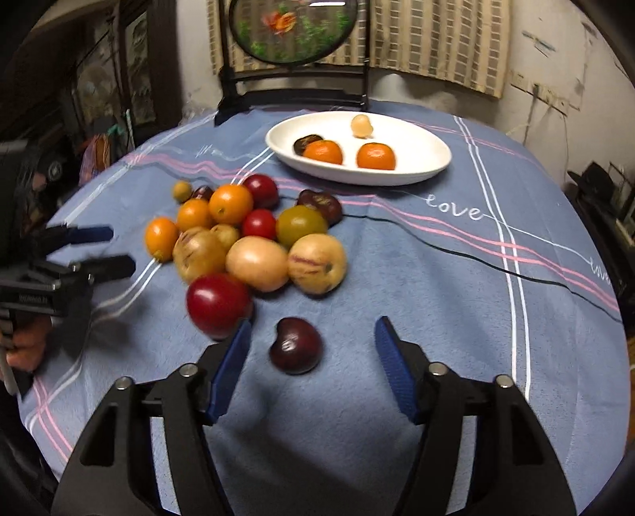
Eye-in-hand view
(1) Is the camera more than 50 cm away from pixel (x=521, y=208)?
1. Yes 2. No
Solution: 2
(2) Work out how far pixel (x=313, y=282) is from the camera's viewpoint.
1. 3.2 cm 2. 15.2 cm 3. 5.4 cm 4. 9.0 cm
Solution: 2
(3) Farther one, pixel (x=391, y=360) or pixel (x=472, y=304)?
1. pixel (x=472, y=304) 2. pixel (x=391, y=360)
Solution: 1
